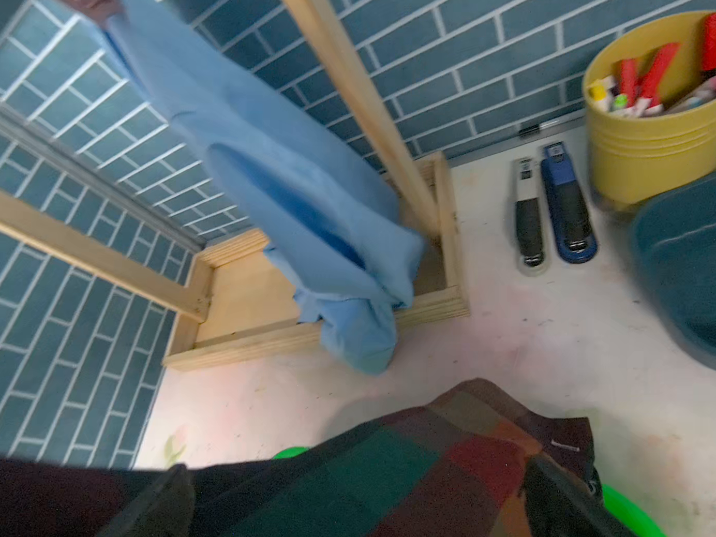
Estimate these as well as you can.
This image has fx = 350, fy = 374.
Which way and how far, horizontally and vertically, to line the fingers up with the yellow cup at (654, 153)?

Shift it 0.265m to the right and 0.041m up.

